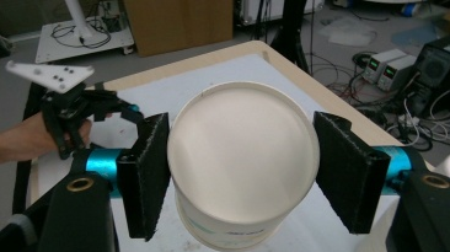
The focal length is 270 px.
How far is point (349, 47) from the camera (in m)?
2.059
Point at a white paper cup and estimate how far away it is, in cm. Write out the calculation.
Position in the image: (244, 150)
Edges: (183, 108), (288, 213)
Apparent span = √((288 − 183)² + (213 − 108)²) = 148 px
True span ≈ 5.2 cm
Depth = focal length × true span / apparent span = 270 × 5.2 / 148 = 9.5 cm
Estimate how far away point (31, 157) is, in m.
0.398
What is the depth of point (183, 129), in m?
0.097
